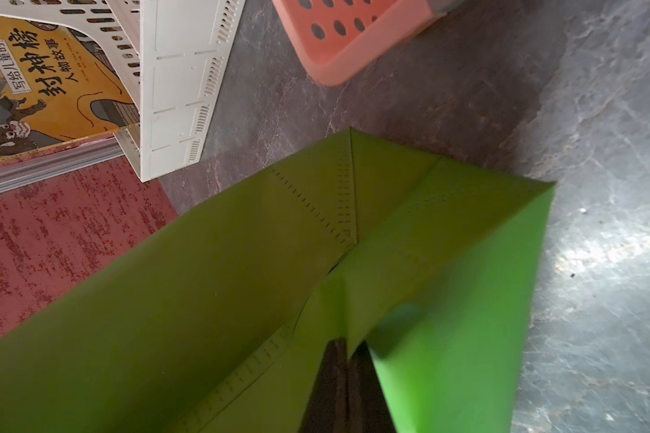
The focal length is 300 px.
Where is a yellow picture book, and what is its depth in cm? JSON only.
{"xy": [21, 87], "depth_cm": 29.3}
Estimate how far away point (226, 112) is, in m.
0.385
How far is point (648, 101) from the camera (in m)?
0.132
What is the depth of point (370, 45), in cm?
11.7
